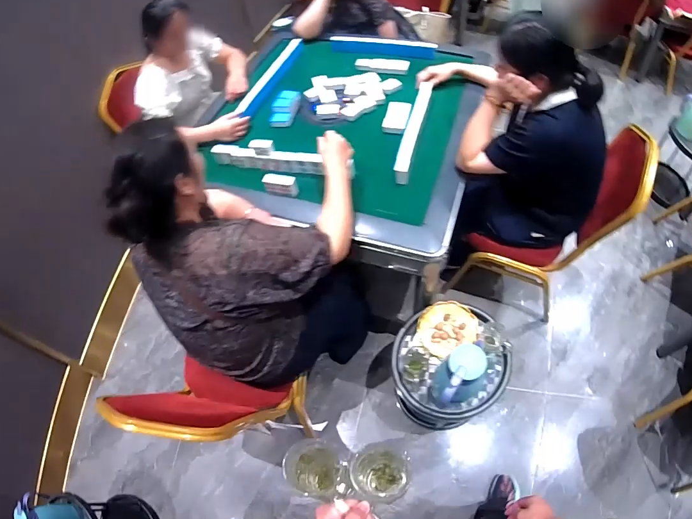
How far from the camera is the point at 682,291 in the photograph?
53.05 inches

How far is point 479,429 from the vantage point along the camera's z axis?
140.1 centimetres

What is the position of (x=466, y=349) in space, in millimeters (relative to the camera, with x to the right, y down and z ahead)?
(283, 215, 885)

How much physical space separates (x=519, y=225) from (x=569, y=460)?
942 millimetres

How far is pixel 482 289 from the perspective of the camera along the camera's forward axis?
156.2 cm

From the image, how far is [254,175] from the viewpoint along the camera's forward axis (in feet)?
3.774

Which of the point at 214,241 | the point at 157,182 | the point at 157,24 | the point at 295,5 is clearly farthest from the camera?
the point at 295,5

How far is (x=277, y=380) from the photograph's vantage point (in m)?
1.094

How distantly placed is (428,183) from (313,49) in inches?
34.07

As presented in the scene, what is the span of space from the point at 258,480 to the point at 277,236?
1035mm

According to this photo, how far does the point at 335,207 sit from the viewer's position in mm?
944

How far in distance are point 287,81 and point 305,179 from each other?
19.44 inches

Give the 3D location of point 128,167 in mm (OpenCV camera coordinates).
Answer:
(-392, -164, 616)

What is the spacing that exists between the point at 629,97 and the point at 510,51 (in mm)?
1981

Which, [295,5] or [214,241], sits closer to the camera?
[214,241]

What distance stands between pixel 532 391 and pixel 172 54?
6.207 feet

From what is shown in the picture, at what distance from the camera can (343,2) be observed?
1.386m

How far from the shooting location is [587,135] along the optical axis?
0.840 metres

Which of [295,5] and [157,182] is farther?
[295,5]

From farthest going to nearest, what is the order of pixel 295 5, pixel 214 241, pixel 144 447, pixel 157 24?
pixel 295 5, pixel 144 447, pixel 157 24, pixel 214 241

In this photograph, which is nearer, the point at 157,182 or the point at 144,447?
the point at 157,182

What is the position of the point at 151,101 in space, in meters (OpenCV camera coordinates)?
(-0.705, -0.562, 1.212)

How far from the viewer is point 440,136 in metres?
1.075
